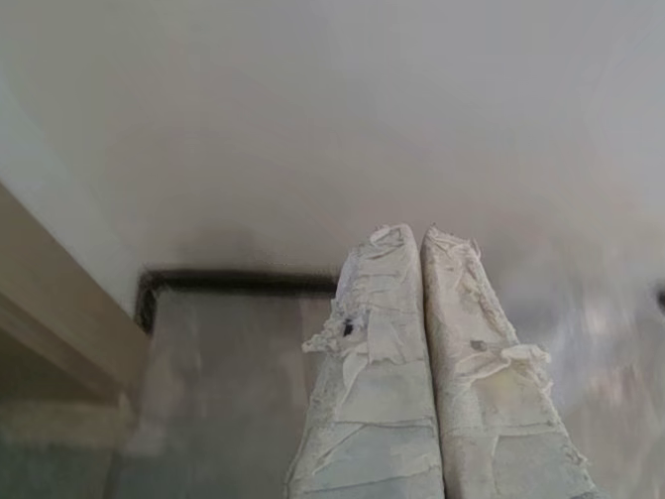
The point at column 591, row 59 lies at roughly 17.0 inches from the camera.
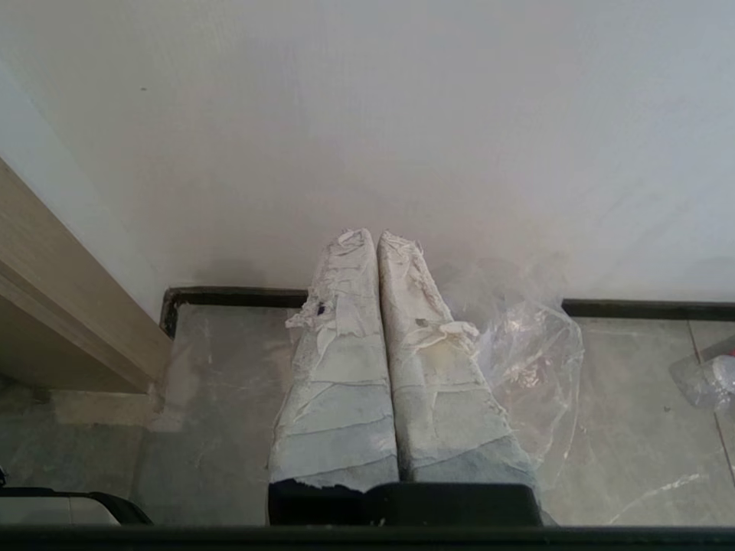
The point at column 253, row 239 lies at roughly 25.2 inches from the camera.
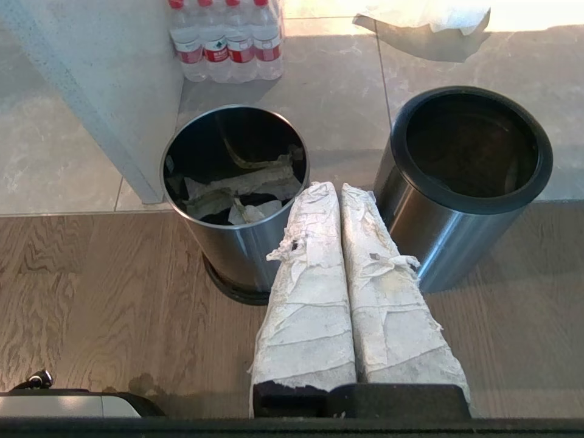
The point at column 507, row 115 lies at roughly 21.6 inches from the camera.
